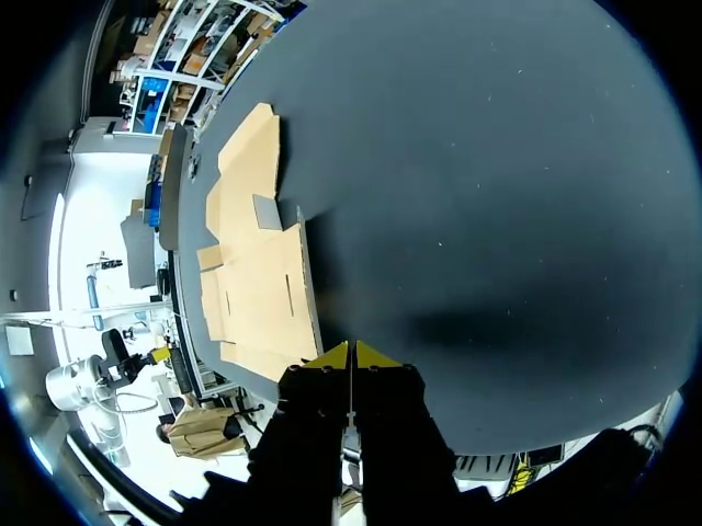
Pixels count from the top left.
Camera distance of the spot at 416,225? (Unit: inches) 5.9 in
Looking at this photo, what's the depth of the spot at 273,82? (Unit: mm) 271 mm
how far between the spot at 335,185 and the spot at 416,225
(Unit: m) 0.083 m
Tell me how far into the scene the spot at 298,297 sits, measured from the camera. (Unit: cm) 22.7 cm
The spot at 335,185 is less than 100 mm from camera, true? no
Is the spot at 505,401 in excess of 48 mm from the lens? yes
